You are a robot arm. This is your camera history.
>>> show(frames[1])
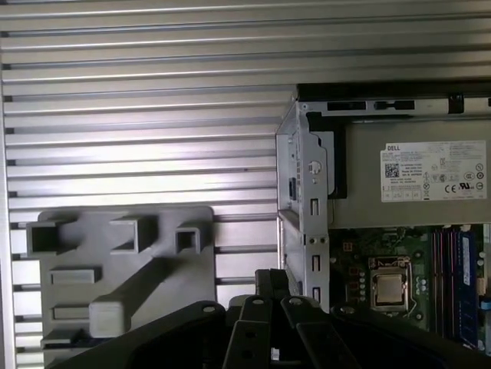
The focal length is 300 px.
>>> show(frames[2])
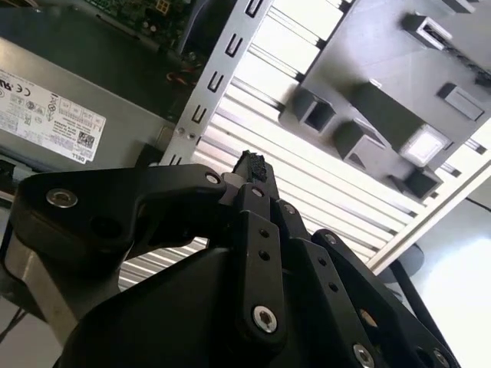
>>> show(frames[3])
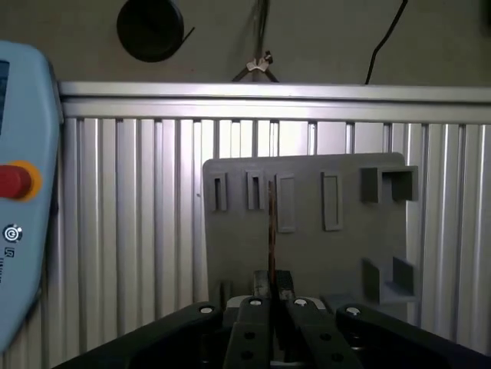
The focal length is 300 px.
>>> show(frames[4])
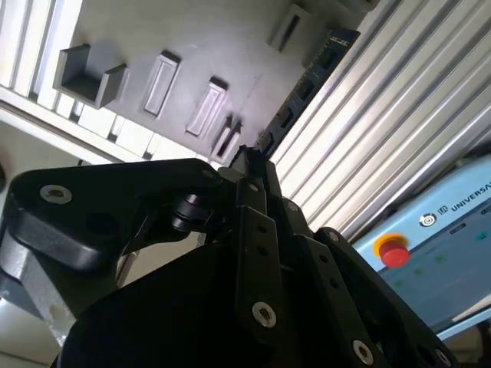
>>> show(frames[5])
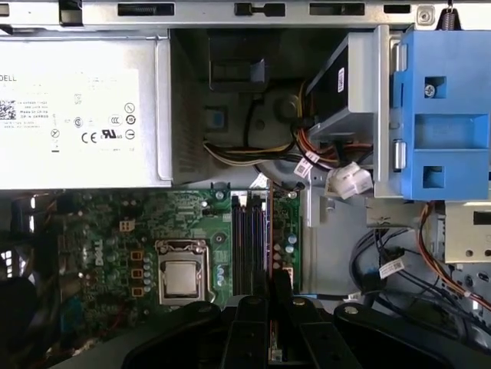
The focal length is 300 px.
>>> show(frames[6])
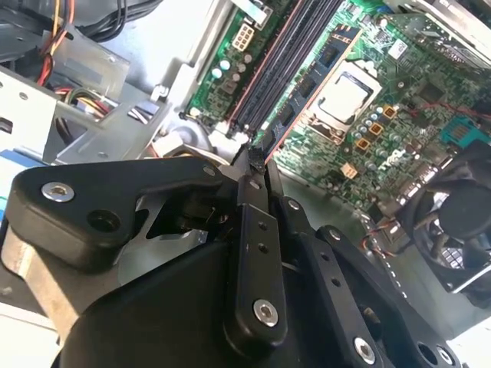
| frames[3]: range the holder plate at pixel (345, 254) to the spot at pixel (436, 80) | 114 cm |
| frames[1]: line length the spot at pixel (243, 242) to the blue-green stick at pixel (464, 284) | 26 cm |
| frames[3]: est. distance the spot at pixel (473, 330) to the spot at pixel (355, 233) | 17 cm |
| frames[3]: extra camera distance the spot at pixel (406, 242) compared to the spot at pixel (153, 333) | 22 cm |
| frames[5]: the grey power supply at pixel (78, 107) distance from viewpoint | 16 cm |
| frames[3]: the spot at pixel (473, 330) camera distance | 32 cm |
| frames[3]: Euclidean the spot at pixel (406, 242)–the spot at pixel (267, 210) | 15 cm |
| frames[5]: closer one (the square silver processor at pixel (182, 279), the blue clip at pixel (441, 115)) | The blue clip |
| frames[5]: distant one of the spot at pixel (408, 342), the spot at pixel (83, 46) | The spot at pixel (83, 46) |
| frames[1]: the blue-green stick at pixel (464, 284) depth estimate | 34 cm |
